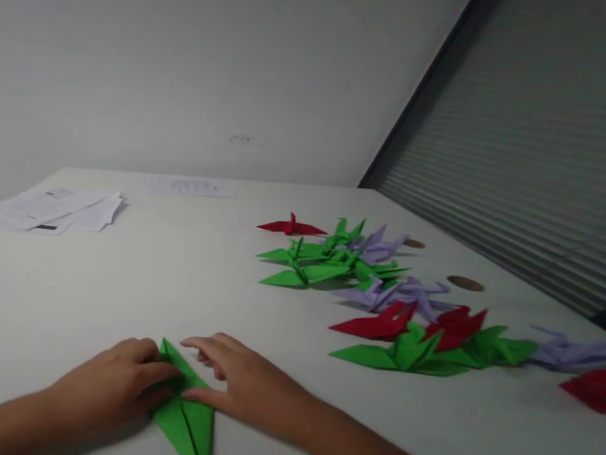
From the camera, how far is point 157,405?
0.925 feet

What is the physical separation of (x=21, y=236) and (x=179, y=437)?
1.784 ft

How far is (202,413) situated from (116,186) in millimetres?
790

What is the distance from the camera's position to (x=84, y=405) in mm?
210

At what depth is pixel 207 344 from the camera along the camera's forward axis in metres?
0.319

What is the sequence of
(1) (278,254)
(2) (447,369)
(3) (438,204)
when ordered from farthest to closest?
1. (3) (438,204)
2. (1) (278,254)
3. (2) (447,369)

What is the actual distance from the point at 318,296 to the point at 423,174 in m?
0.763

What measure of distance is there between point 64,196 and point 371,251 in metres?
0.766

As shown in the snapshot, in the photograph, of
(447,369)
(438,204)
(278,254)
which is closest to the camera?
(447,369)

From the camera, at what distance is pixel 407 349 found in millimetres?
481

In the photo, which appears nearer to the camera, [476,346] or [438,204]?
[476,346]

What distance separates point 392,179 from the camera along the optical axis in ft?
4.261

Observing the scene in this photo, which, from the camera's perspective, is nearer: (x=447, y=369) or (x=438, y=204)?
(x=447, y=369)

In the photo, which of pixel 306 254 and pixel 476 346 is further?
pixel 306 254

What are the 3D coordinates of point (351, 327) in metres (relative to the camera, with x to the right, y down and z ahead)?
(0.064, 0.192, 0.510)

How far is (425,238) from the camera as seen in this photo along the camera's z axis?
3.338ft

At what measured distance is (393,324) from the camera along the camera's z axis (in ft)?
1.699

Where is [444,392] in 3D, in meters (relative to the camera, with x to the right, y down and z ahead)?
(0.153, 0.258, 0.453)

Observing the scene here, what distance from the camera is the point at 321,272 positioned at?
0.599m

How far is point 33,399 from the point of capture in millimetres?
189

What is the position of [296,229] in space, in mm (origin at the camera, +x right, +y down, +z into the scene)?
(-16, 5, 784)

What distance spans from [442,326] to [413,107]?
0.994 m

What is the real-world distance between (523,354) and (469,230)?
510mm
